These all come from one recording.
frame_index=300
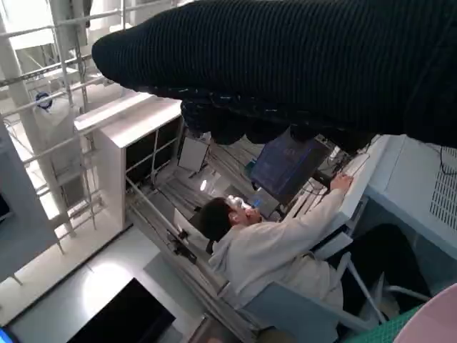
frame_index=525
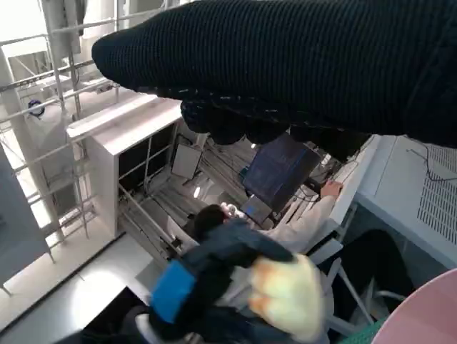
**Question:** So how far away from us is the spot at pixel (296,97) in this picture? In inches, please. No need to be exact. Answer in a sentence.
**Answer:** It's roughly 3 inches from the lens.

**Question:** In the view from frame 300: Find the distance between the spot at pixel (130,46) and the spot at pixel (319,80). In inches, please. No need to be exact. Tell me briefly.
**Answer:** Close to 2 inches.

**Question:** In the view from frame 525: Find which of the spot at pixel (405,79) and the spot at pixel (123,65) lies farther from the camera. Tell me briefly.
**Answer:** Probably the spot at pixel (123,65).

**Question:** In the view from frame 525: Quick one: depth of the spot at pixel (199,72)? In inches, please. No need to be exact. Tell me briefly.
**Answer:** 3 inches from the camera.

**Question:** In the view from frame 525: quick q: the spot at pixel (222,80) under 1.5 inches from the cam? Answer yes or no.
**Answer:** no

